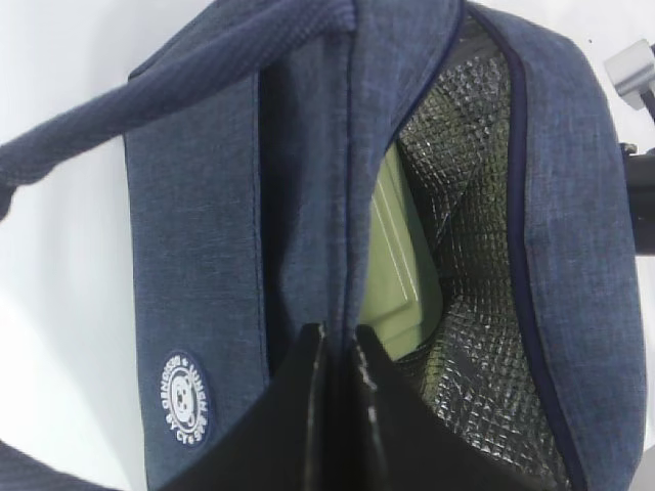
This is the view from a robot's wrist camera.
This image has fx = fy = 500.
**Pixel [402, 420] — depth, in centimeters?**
Around 7.8 cm.

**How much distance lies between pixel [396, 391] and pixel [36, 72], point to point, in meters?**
Looks like 0.258 m.

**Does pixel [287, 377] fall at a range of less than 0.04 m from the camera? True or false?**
false

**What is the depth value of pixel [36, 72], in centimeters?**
25.8 cm, roughly.

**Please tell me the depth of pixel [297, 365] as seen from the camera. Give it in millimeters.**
The camera is 95 mm from pixel [297, 365].

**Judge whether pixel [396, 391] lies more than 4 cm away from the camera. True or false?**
true

